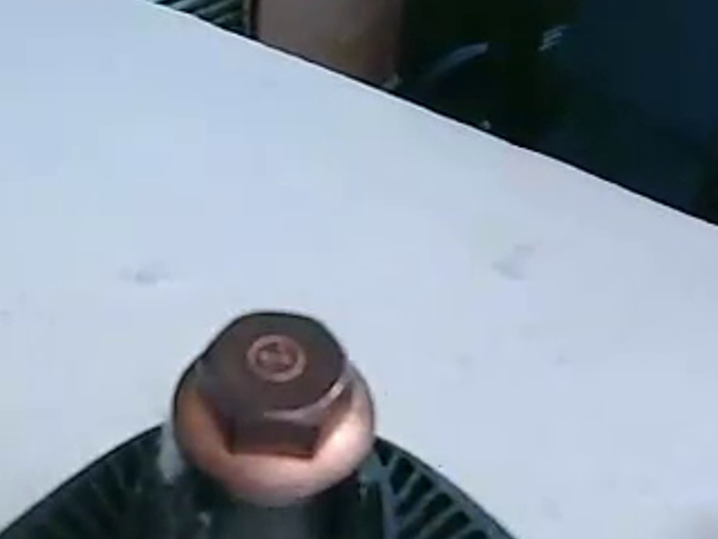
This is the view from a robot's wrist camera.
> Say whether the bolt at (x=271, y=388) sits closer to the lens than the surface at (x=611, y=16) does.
yep
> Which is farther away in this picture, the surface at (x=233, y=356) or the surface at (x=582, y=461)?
surface at (x=582, y=461)
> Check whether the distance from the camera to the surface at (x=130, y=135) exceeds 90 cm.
nope
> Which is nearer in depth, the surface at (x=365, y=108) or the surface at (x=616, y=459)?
surface at (x=616, y=459)
